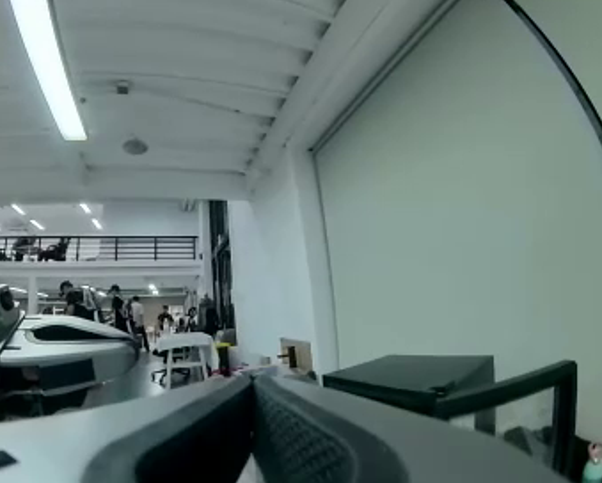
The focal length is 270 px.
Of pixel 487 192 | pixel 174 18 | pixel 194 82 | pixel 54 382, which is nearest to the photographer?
pixel 54 382

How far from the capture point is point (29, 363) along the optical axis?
0.11 meters

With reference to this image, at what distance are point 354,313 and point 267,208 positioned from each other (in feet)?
4.91

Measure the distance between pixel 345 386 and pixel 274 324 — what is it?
2040mm

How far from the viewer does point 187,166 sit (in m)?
2.87

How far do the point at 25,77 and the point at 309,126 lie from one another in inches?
88.22

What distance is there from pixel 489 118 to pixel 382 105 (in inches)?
28.51

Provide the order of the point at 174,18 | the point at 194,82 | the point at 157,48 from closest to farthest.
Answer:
the point at 174,18 → the point at 157,48 → the point at 194,82

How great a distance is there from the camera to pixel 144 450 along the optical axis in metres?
0.05

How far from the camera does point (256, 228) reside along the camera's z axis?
3.18 m

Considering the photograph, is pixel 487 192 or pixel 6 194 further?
pixel 6 194

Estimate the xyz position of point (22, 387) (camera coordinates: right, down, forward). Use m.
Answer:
(-0.185, 0.102, 0.109)

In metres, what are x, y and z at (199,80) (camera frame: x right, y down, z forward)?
(-0.733, -1.244, 1.786)

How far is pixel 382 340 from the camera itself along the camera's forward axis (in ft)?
5.35

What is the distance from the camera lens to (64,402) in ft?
0.45

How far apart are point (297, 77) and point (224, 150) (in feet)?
3.75

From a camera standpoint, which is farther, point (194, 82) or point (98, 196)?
point (98, 196)

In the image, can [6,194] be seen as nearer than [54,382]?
No

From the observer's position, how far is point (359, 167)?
72.98 inches

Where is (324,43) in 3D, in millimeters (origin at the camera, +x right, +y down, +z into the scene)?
(201, -1353, 1635)

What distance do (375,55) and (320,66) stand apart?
425mm

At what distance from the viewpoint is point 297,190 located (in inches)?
89.16

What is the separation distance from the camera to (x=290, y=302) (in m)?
2.37
